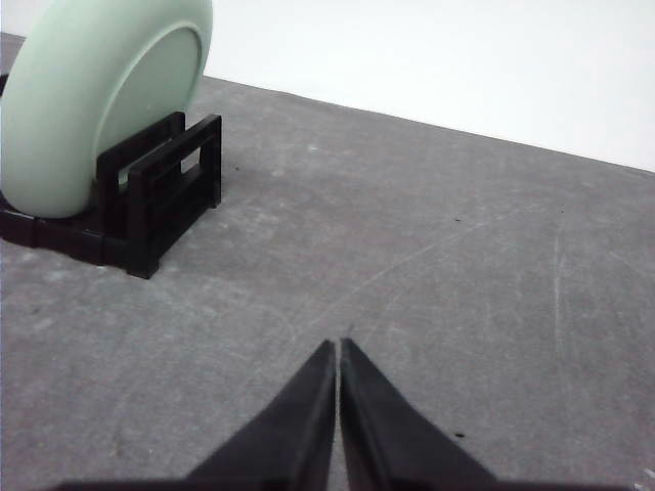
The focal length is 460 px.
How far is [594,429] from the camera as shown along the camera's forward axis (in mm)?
266

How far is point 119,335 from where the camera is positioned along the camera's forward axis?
26.9 centimetres

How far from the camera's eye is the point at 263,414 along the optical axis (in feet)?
0.277

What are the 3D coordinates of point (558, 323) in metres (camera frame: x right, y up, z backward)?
(0.163, -0.059, -0.343)

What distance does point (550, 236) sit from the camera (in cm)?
45.7

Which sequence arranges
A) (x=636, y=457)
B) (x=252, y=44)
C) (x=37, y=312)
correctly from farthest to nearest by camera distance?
(x=252, y=44), (x=37, y=312), (x=636, y=457)

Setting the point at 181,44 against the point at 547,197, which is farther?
the point at 547,197

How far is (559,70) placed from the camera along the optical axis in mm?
638

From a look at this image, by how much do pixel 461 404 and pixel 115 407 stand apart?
0.606 feet

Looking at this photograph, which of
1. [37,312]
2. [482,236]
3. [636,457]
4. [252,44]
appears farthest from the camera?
[252,44]

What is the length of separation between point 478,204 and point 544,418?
0.271 meters

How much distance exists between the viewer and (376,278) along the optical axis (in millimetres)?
354

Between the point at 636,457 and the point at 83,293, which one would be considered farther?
the point at 83,293

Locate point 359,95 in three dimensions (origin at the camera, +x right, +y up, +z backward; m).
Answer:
(0.035, 0.226, -0.703)

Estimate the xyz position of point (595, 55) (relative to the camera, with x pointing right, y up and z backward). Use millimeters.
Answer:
(345, 252, -621)

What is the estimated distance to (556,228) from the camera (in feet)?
1.552

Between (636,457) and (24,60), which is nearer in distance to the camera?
(24,60)

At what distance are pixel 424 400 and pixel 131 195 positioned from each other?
21.0 cm

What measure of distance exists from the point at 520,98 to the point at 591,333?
1.421 feet

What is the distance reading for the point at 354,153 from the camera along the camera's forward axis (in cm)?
56.0

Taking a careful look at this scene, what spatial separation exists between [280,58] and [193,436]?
0.600 m

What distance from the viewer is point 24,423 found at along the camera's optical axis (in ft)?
0.705

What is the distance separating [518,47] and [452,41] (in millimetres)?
88
